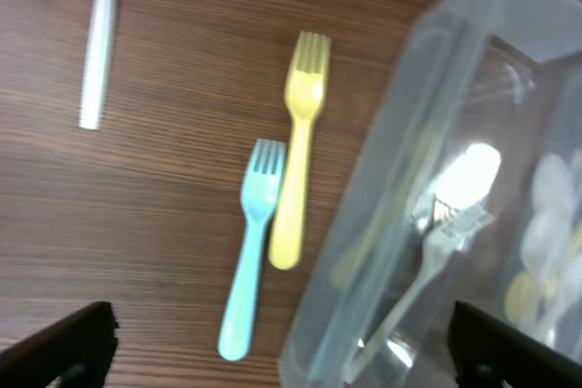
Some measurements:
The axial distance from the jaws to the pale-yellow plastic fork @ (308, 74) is 17.9 centimetres.
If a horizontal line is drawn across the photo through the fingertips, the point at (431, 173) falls above it.
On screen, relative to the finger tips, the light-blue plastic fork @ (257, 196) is higher.
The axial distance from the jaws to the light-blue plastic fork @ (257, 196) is 14.5 centimetres.
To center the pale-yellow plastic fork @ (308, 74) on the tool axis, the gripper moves 1.7 centimetres to the right and 4.1 centimetres up.
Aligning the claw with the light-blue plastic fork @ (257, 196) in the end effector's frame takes 1.7 centimetres to the left and 3.4 centimetres down.
